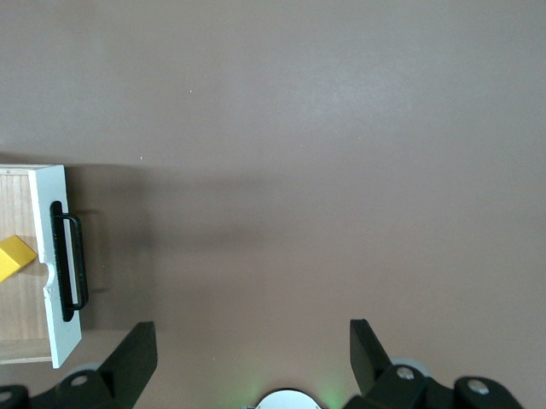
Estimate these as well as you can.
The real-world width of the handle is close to 4 centimeters.
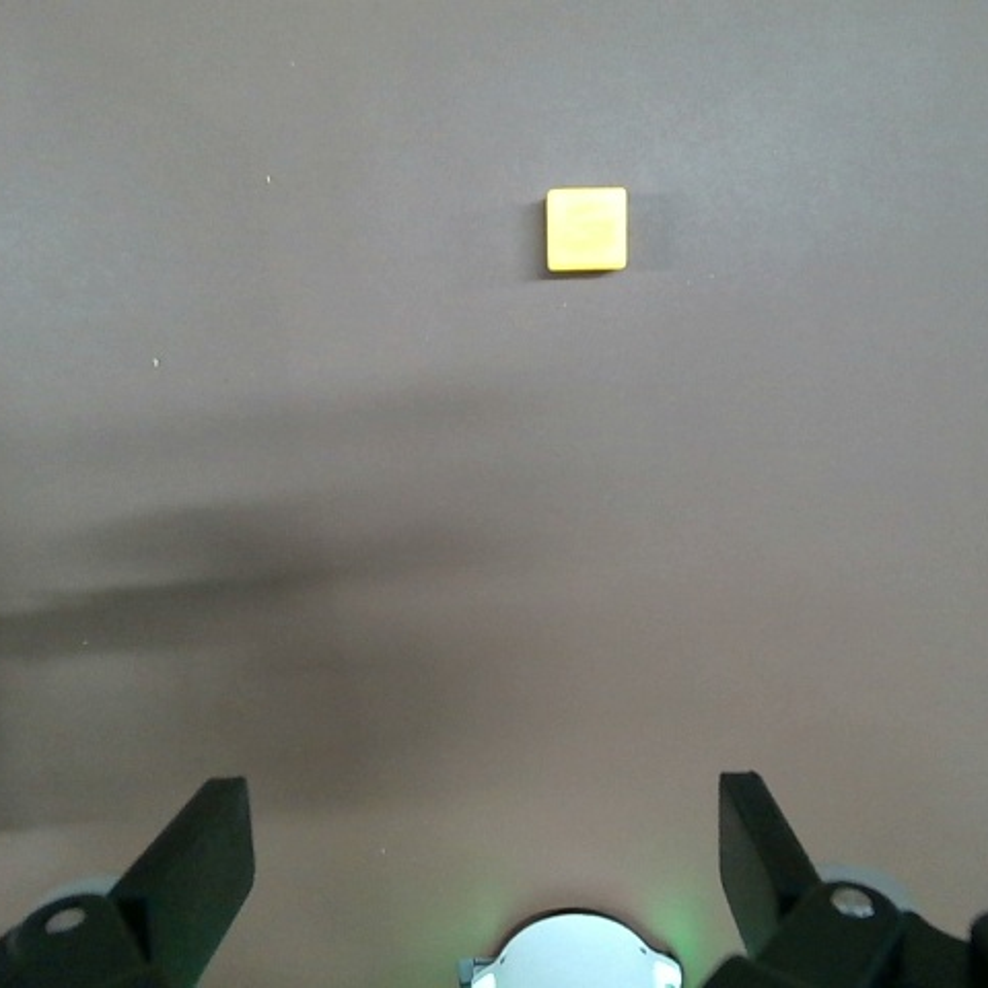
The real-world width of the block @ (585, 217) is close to 5 centimeters.
